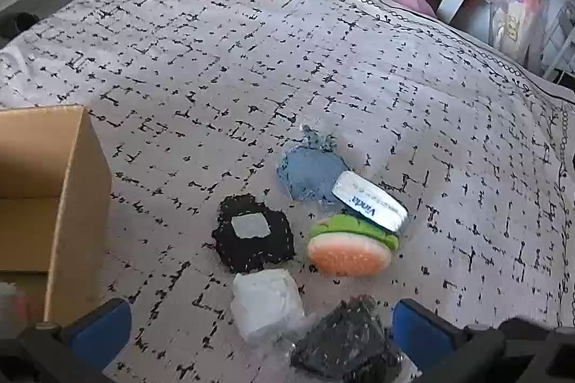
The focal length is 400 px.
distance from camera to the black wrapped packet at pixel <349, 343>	0.226 metres.
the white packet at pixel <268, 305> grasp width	0.046 metres.
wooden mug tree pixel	Not in view.
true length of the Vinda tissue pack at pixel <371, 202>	0.054 metres.
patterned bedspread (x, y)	<268, 62>
